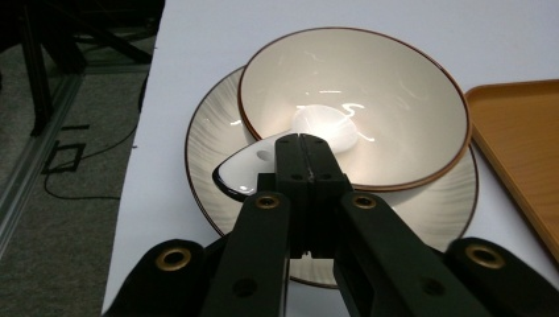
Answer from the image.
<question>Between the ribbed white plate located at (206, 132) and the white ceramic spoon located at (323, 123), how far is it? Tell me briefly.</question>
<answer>Roughly 7.6 centimetres in a straight line.</answer>
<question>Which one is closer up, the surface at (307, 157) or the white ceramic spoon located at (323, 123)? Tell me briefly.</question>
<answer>The surface at (307, 157).</answer>
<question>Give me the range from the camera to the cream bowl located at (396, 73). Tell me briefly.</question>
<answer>Maybe 16.9 centimetres.</answer>
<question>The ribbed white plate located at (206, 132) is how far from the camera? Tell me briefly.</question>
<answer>Roughly 18.6 centimetres.</answer>
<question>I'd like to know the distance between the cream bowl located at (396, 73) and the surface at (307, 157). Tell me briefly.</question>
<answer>Around 10.5 centimetres.</answer>
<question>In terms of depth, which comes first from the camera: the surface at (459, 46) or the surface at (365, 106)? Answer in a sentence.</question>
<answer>It's the surface at (365, 106).</answer>
